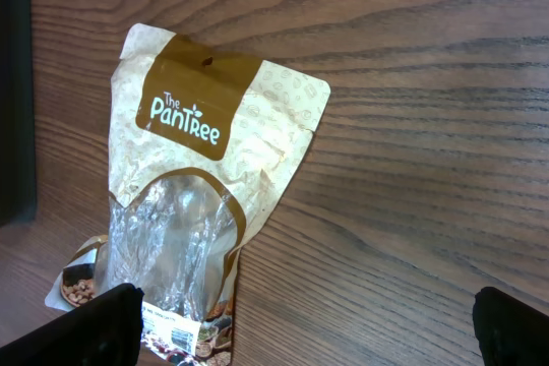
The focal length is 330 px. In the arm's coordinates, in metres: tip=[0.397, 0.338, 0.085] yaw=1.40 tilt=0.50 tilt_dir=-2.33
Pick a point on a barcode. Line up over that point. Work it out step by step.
Barcode: at (180, 336)
Spot straight below the gripper: (387, 222)
Gap right in the picture ~ -0.128 m
Gap up in the picture ~ -0.087 m
Picture right, in the arm's axes = (cos(yaw), sin(yaw)) = (cos(1.40), sin(1.40)) = (0.170, 0.985)
Picture up, in the arm's axes = (-sin(yaw), cos(yaw)) = (-0.985, 0.170)
Move = gap right * picture right + gap up * picture up = -0.128 * (0.170, 0.985) + (-0.087) * (-0.985, 0.170) = (0.064, -0.141) m
Goal = tip + move = (0.397, 0.338) + (0.064, -0.141) = (0.461, 0.197) m
Distance to move = sqrt(0.064**2 + (-0.141)**2) = 0.155 m
Lined up before moving (within 0.02 m)? 0.155 >= 0.02, so no
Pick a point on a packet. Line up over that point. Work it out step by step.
Packet: at (216, 111)
Spot straight below the gripper: (387, 222)
Gap right in the picture ~ -0.096 m
Gap up in the picture ~ 0.058 m
Picture right, in the arm's axes = (cos(yaw), sin(yaw)) = (cos(1.40), sin(1.40)) = (0.170, 0.985)
Picture up, in the arm's axes = (-sin(yaw), cos(yaw)) = (-0.985, 0.170)
Move = gap right * picture right + gap up * picture up = -0.096 * (0.170, 0.985) + 0.058 * (-0.985, 0.170) = (-0.073, -0.085) m
Goal = tip + move = (0.397, 0.338) + (-0.073, -0.085) = (0.324, 0.253) m
Distance to move = sqrt((-0.073)**2 + (-0.085)**2) = 0.112 m
Lined up before moving (within 0.02 m)? 0.112 >= 0.02, so no
